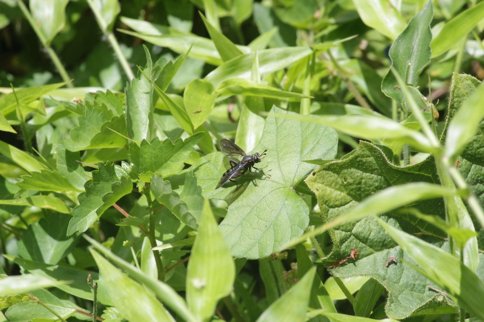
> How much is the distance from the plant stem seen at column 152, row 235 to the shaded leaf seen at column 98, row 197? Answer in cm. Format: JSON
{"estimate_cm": 2.1}
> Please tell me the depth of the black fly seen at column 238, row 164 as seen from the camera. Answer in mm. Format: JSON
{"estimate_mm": 174}
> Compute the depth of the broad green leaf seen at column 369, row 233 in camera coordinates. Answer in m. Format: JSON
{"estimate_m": 0.159}
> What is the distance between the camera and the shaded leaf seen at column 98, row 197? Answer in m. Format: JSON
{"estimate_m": 0.158}
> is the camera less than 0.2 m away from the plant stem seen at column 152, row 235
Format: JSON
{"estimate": true}
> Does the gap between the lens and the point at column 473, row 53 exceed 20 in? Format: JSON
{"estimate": false}
